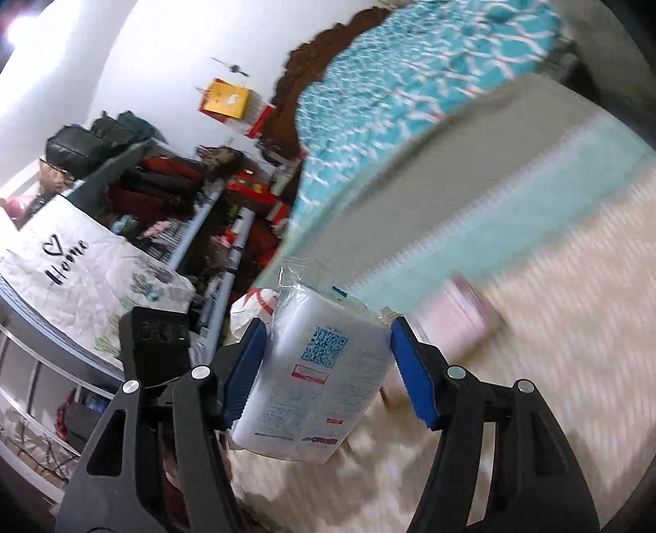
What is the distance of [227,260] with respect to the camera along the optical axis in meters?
1.642

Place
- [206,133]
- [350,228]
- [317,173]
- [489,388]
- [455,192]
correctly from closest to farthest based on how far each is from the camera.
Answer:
[489,388] → [455,192] → [350,228] → [317,173] → [206,133]

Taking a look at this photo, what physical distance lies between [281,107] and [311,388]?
2310mm

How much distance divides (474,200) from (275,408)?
0.899 feet

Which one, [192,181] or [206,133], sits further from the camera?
[206,133]

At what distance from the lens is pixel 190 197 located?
171.8cm

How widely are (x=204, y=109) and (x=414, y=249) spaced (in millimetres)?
2422

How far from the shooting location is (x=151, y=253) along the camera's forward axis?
4.175 ft

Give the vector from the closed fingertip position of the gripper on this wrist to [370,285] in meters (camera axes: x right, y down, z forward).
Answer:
(0.054, -0.008, 0.205)

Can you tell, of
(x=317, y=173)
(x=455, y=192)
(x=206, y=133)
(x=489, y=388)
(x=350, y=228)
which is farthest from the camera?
(x=206, y=133)

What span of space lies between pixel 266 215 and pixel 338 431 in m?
2.206

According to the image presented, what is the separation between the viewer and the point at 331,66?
156.6 centimetres

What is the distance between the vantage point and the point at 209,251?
159.5 cm

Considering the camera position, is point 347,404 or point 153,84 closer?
point 347,404

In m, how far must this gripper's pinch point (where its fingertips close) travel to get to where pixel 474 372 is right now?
0.127

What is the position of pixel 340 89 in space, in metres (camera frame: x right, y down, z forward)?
(0.083, -1.224, 1.472)

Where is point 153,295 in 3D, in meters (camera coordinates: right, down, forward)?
(-0.886, 0.161, 1.052)

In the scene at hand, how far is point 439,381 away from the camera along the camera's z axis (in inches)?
2.76

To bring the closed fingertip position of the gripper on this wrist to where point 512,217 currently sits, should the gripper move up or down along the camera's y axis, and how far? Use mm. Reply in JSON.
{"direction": "up", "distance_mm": 81}

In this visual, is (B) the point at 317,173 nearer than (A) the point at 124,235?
Yes

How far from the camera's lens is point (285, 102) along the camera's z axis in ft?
6.081

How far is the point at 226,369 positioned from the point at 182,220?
1918mm

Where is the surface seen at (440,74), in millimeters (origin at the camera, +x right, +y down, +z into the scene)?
(270, -458, 436)

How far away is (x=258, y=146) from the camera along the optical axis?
2.135 m

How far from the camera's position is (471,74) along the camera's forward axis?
1.114ft

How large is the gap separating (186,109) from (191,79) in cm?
31.2

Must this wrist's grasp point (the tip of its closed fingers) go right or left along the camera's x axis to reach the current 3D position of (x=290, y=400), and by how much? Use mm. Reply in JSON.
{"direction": "left", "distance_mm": 19}
